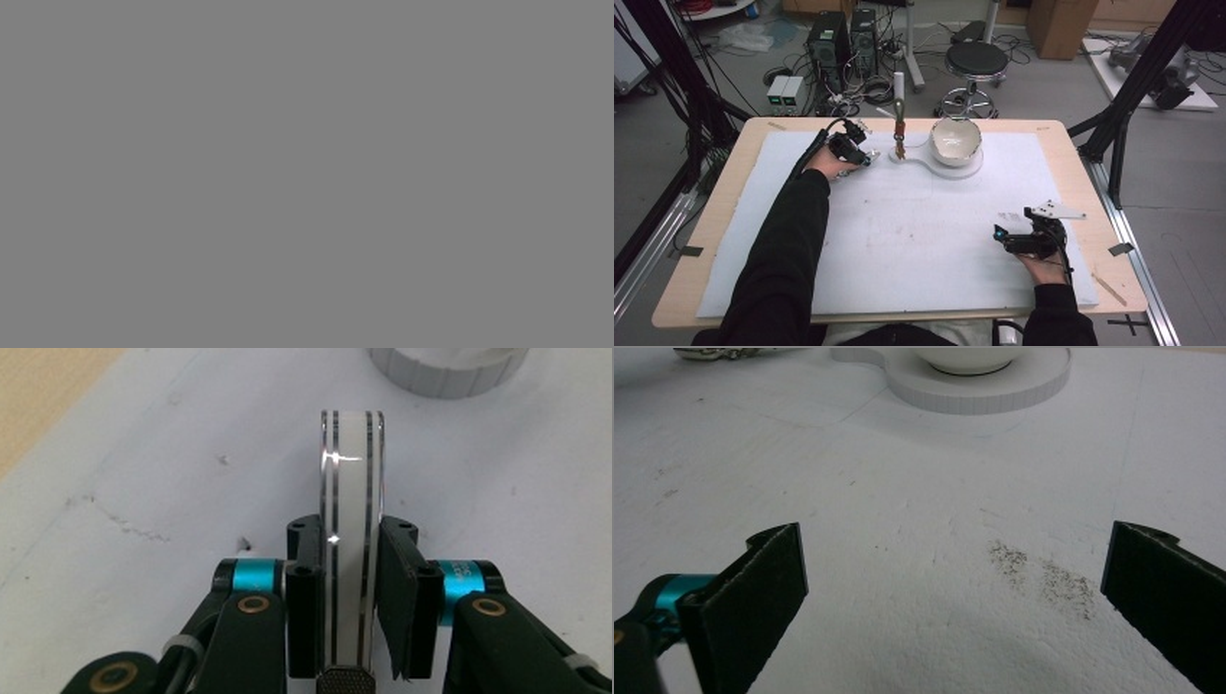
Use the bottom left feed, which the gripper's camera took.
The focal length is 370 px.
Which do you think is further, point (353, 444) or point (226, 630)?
point (353, 444)

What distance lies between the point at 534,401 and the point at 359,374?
61 mm

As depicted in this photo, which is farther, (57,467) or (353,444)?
(57,467)

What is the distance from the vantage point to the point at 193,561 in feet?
0.408

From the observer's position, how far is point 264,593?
0.072 m

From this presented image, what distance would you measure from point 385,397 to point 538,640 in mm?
98

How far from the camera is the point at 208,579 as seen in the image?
0.401 feet

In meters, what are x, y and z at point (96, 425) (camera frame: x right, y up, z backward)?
(-0.081, 0.037, -0.143)

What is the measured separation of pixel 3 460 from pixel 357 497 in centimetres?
16.6

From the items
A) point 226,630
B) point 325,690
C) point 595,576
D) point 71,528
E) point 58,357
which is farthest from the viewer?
point 58,357

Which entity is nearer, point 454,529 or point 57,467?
point 454,529

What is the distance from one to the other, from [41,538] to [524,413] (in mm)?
176

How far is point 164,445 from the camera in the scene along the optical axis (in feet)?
0.450

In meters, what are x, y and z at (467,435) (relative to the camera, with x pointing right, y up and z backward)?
(0.055, 0.029, -0.125)

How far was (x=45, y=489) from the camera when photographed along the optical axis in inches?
5.44

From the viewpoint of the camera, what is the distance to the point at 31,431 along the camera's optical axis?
6.55 inches

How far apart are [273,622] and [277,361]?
0.110 meters

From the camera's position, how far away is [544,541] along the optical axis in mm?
113

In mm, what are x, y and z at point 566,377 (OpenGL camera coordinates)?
(90, 50, -126)

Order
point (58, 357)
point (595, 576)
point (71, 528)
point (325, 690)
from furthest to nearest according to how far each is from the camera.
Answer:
point (58, 357) > point (71, 528) > point (595, 576) > point (325, 690)

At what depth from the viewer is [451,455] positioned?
0.124 m

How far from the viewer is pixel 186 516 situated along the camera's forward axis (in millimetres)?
129

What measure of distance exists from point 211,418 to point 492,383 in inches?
3.94
